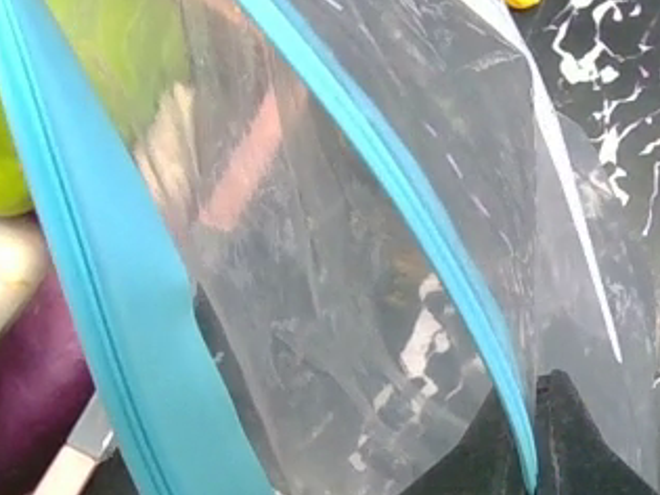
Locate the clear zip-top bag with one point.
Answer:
(346,179)

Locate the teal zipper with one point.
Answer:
[105,265]

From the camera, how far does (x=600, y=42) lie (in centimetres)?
37.5

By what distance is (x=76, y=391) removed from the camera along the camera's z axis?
0.314 m

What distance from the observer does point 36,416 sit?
0.316 m

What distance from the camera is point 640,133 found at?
37.1 centimetres

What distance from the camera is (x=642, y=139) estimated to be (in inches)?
14.62
